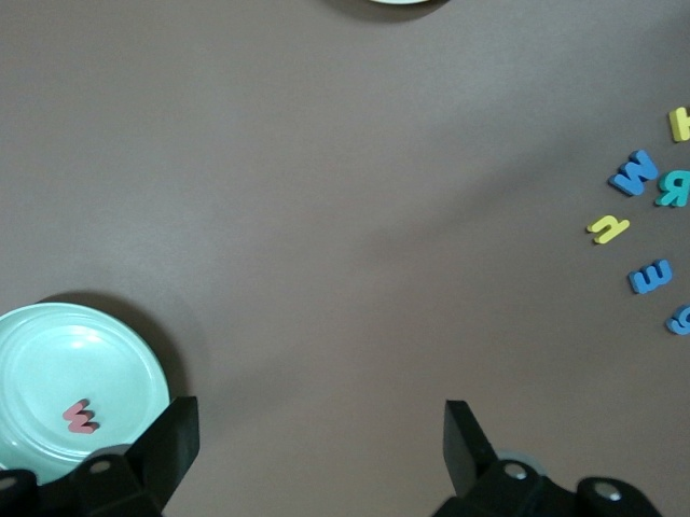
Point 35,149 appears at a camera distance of 15.2 inches.
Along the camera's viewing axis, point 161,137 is 15.3 inches out.
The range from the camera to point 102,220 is 15.7 inches.
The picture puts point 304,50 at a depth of 14.9 inches.
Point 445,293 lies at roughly 16.6 inches from the camera.
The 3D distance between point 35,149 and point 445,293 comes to 16.4 inches.
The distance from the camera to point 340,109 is 15.3 inches.
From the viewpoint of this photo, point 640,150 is 15.8 inches away.
